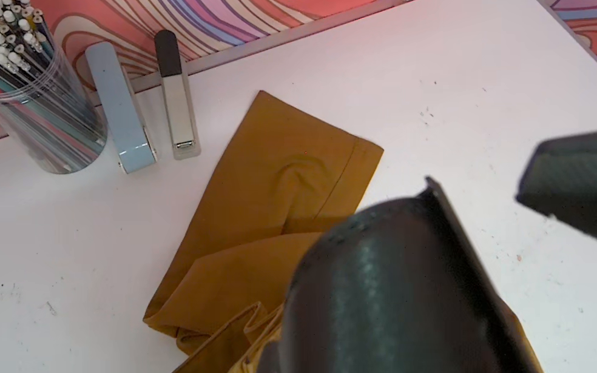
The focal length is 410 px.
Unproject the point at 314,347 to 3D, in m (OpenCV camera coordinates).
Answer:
(0.003, 0.026, 0.076)

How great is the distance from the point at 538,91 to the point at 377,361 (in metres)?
0.653

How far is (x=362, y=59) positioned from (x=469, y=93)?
0.162 metres

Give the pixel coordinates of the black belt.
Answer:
(373, 315)

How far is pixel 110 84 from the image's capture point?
45.8 cm

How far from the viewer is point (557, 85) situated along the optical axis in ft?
2.002

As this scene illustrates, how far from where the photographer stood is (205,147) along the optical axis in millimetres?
510

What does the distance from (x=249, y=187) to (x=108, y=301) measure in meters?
0.186

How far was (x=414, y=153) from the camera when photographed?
1.768ft

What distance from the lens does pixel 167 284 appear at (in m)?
0.441

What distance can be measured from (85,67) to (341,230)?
0.518 metres

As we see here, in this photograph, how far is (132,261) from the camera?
1.470ft

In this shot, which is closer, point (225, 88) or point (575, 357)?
point (575, 357)

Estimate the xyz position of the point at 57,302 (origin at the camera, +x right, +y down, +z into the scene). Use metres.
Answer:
(-0.246, 0.109, 0.426)

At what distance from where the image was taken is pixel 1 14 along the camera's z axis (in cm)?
32.3

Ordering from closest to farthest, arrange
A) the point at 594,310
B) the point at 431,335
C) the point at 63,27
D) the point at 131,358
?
1. the point at 431,335
2. the point at 131,358
3. the point at 63,27
4. the point at 594,310

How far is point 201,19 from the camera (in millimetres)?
531
